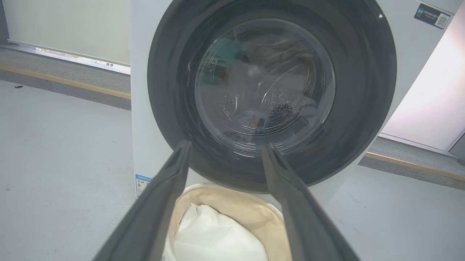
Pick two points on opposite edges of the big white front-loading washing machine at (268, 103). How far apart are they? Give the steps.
Physical span ≈ 59.4 cm
Edge pixels: (132, 103), (399, 103)
Span in the image = 399 − 132 = 267 px
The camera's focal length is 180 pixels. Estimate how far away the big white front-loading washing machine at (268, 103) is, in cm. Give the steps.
Distance from the camera = focal length × physical span / span in the image = 180 × 59.4 / 267 = 40.0 cm
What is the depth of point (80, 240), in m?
0.501
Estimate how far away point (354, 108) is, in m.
0.345
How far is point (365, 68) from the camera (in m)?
0.309
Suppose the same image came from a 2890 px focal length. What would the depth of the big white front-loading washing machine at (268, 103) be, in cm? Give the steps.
Distance from the camera = focal length × physical span / span in the image = 2890 × 59.4 / 267 = 642.9 cm
